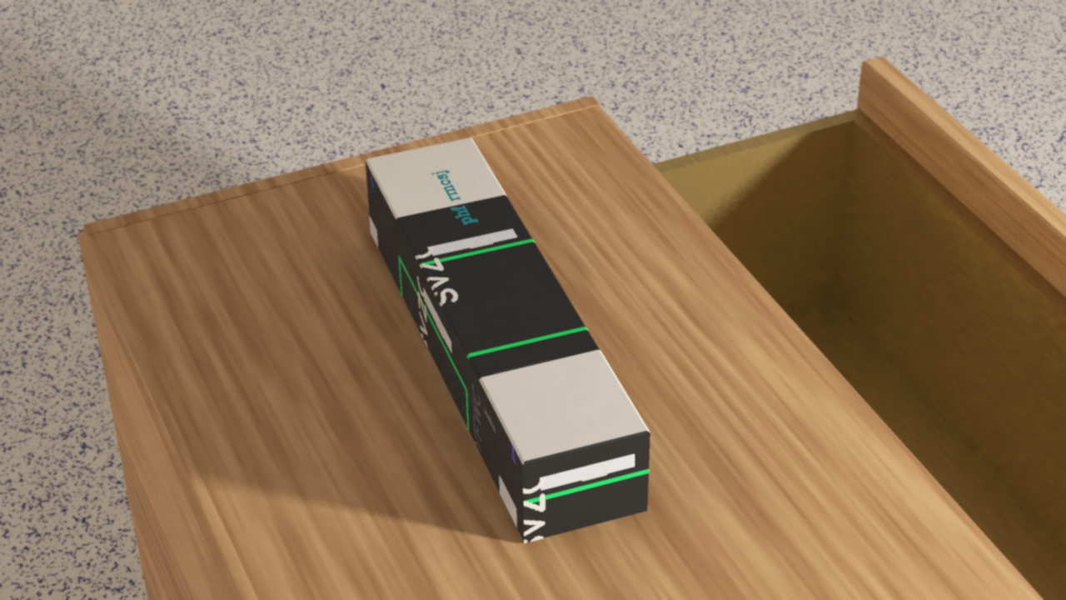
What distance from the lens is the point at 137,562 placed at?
1073 mm

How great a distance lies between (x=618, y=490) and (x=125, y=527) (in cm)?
51.2

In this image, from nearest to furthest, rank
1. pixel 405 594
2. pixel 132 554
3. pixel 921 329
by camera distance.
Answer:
pixel 405 594
pixel 921 329
pixel 132 554

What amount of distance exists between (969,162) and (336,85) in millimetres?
702

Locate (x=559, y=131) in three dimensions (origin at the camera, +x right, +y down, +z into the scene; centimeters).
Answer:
(1.2, -7.5, 86.0)

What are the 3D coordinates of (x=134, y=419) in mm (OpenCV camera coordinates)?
(-163, 49, 792)

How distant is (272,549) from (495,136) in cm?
26.4

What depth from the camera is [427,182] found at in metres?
0.763

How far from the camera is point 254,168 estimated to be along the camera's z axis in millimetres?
1378

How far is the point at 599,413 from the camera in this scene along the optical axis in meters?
0.654

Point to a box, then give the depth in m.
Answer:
(508,342), 0.684 m

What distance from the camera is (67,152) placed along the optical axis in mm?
1397

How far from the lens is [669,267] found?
0.780m

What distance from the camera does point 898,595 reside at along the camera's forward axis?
0.639 m

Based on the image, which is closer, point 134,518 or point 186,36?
point 134,518

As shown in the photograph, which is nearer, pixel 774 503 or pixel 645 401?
pixel 774 503

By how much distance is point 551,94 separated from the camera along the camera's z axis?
1.451 metres

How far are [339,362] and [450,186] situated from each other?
83mm
